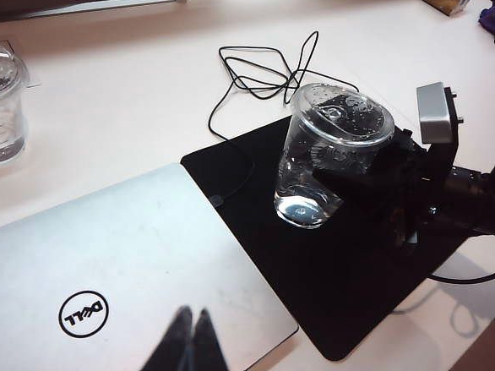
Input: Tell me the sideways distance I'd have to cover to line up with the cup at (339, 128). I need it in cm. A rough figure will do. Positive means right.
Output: 11
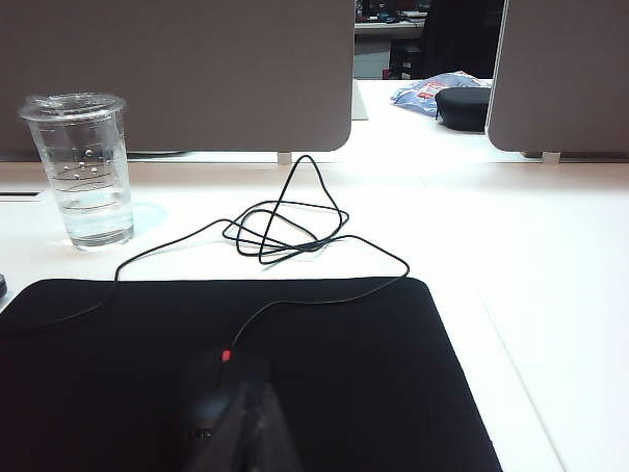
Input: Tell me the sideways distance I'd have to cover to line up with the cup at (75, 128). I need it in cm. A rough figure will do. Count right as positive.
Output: -20
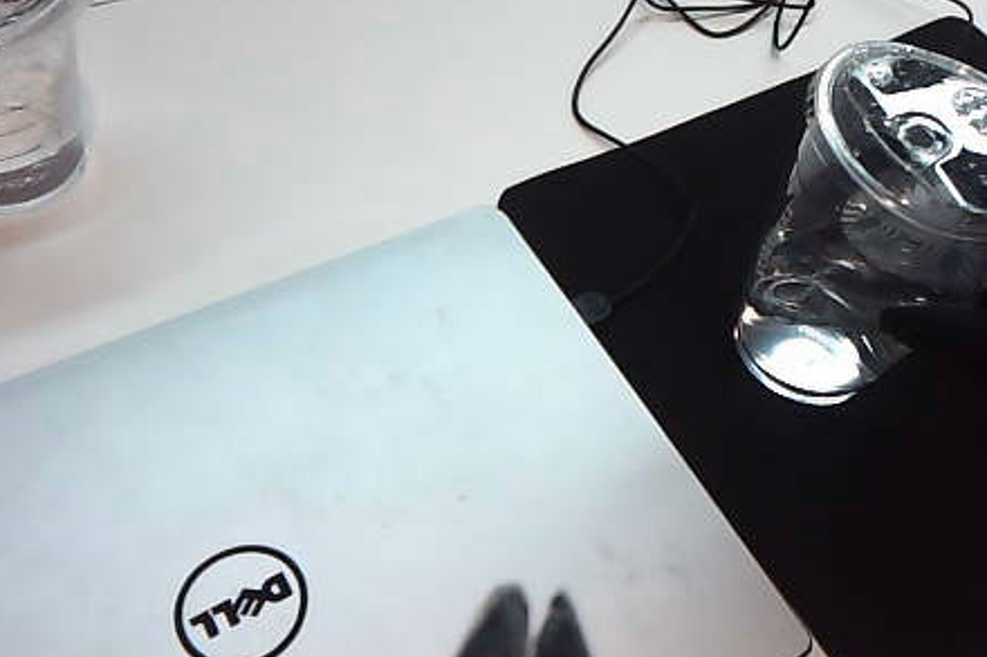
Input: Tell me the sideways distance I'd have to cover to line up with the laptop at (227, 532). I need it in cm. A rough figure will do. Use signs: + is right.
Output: -13
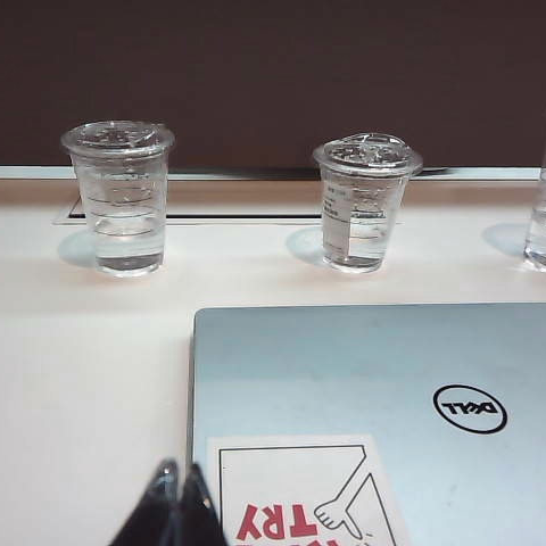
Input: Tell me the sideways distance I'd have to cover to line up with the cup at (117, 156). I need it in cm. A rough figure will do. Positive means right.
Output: -9
